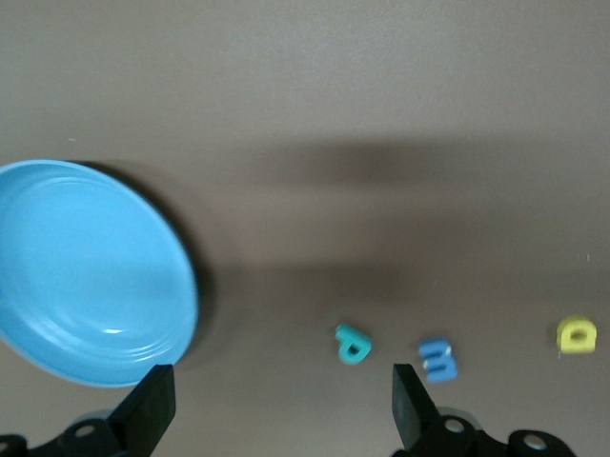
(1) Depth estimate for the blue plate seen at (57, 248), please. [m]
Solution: 0.304 m
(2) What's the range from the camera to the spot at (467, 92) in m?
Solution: 0.232 m
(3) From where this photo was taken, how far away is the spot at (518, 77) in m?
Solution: 0.225 m
